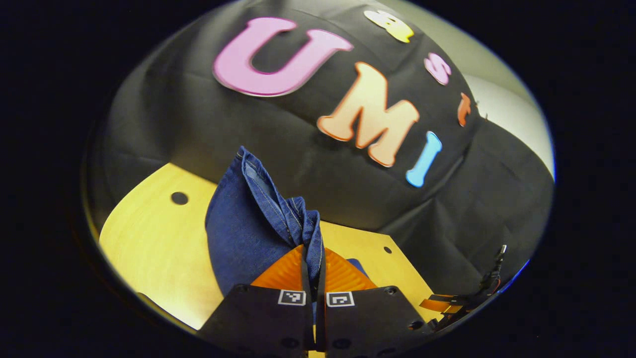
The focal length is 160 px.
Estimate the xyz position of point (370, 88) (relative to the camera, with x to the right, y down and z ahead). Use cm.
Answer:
(14.3, -29.0, 34.7)

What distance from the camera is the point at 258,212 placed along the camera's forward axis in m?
0.155

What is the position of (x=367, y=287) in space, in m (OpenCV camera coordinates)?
(0.030, 0.073, 0.073)

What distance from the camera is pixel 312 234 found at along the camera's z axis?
0.135 metres

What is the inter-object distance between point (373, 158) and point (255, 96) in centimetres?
39.1

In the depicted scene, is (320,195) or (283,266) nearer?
(283,266)

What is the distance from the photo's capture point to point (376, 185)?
52.1 cm

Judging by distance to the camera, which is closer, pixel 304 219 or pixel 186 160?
pixel 304 219

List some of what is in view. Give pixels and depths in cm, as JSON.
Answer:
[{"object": "cuffs", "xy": [308, 233], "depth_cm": 13.6}]

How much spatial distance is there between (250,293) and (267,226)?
0.305ft

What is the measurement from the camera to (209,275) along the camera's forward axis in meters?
0.200

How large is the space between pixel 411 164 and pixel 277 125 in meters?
0.473

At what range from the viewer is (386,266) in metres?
0.482

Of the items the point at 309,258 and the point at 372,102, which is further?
the point at 372,102

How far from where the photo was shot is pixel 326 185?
0.492 metres

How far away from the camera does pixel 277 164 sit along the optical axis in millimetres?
430

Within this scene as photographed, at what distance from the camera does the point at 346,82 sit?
330 millimetres

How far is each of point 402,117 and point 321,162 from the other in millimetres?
300
